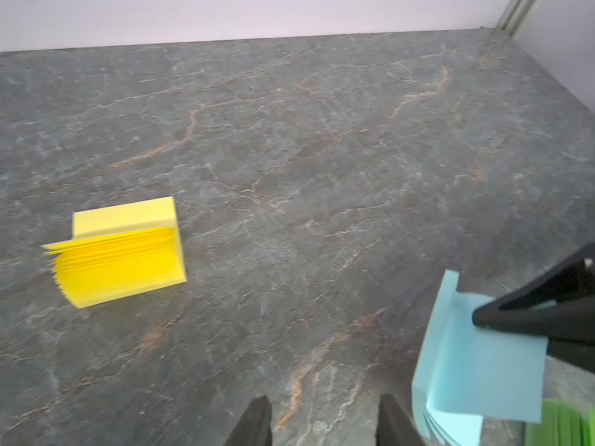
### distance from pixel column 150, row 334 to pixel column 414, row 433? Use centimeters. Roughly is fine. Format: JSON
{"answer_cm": 21}

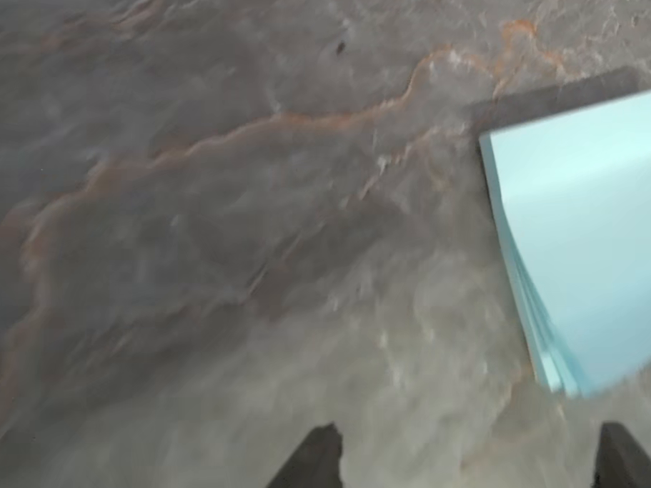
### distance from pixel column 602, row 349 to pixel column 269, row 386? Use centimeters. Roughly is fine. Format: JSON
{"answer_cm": 9}

